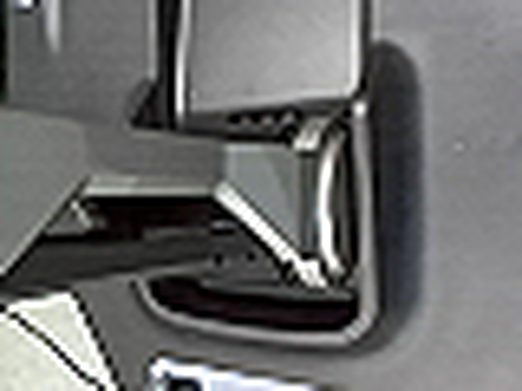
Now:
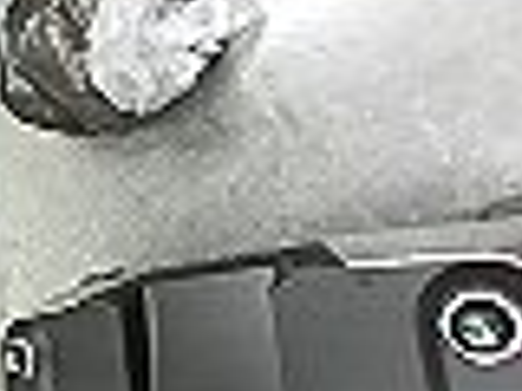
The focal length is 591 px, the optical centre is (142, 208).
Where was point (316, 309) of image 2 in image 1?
out of view
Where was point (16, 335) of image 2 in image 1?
out of view
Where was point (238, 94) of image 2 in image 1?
out of view
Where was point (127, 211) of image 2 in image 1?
out of view
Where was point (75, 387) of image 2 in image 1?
[86, 5]
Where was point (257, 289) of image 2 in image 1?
out of view
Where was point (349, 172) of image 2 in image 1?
out of view
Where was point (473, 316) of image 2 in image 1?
out of view
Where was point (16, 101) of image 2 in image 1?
out of view
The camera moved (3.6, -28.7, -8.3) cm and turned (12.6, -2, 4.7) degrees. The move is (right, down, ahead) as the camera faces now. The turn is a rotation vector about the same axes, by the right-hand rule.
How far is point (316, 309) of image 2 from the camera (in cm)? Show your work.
Same point in image 1: out of view, so can't triangulate
Depth by eye ~ 52.9 cm
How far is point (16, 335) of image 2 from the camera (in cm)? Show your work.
Same point in image 1: out of view, so can't triangulate
Depth by eye ~ 78.7 cm
